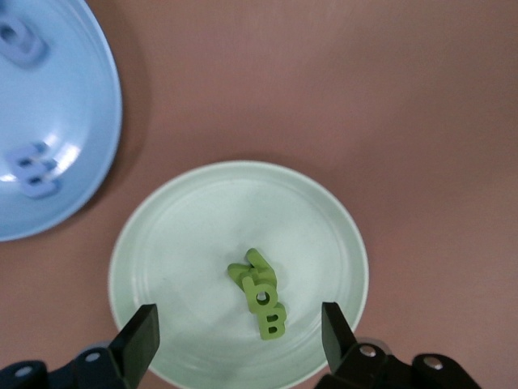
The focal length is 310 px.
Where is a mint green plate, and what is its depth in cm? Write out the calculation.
Position in the image: (179, 235)
Edge pixels: (108, 275), (368, 275)
Span in pixels = 368 − 108 = 260 px
Physical span ≈ 19.4 cm
Depth = focal length × physical span ÷ span in pixels = 310 × 19.4 ÷ 260 = 23.1 cm
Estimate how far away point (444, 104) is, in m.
0.250
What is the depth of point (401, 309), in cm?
28.5
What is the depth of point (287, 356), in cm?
27.6
